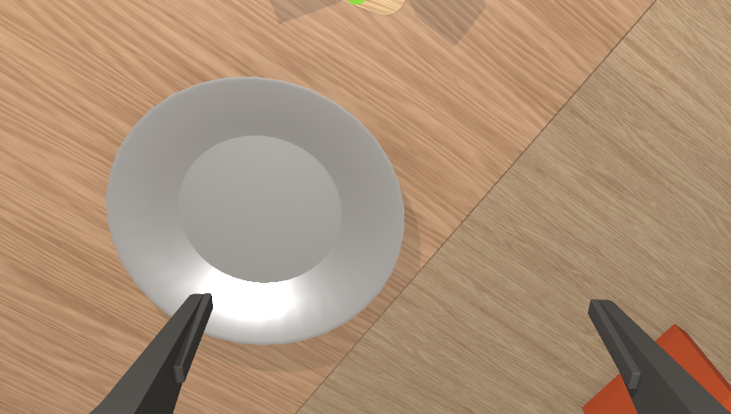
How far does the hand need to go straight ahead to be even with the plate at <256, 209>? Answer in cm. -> Approx. 25.4cm.
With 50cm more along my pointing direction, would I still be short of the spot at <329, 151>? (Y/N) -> N.
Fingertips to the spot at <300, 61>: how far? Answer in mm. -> My estimate: 266mm.
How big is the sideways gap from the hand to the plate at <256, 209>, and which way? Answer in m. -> Best guess: 0.084m to the left.
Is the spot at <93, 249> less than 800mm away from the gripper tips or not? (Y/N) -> Y.
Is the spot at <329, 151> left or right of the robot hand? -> The spot at <329, 151>? left.
